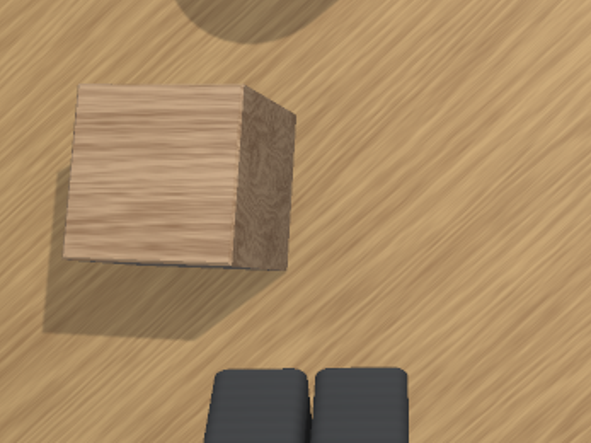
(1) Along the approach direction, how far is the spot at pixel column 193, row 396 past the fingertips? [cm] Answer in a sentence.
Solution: Depth-wise, along the approach, the spot at pixel column 193, row 396 lies in front of the fingers by 15.8 cm.
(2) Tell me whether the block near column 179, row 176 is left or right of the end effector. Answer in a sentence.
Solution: To reach the block near column 179, row 176, the hand has to go left.
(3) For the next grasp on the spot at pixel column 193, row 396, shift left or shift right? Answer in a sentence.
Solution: The spot at pixel column 193, row 396 is positioned to the gripper's left.
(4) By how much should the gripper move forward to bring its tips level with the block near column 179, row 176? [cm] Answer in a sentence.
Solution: The forward distance from the fingertips along the gripper's pointing direction to the block near column 179, row 176 is 17.1 cm.
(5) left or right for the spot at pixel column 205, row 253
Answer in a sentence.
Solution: With the gripper as reference, the spot at pixel column 205, row 253 sits to the left.
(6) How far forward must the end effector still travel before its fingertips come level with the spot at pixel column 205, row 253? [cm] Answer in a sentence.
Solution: The gripper's remaining advance to be level with the spot at pixel column 205, row 253 is 15.2 cm.
